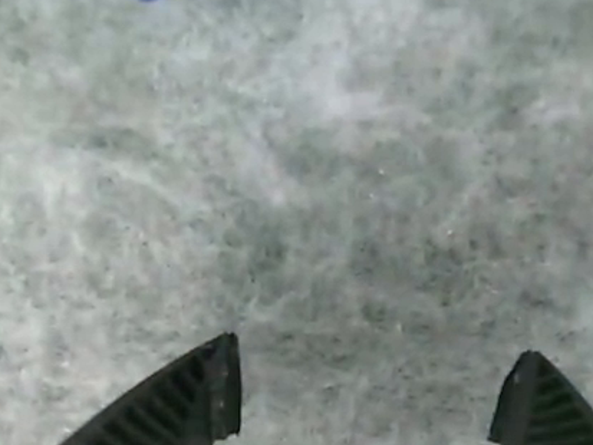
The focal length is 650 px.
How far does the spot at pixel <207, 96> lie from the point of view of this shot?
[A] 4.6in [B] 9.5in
[A] 4.6in
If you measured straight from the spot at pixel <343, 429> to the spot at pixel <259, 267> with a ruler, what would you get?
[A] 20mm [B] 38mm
[B] 38mm
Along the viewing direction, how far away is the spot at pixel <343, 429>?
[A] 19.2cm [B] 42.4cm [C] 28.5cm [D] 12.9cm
[D] 12.9cm
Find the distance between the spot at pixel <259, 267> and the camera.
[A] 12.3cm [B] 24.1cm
[A] 12.3cm
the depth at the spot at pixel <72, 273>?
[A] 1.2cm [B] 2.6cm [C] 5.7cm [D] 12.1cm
[D] 12.1cm
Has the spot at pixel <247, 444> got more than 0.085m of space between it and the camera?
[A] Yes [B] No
[A] Yes
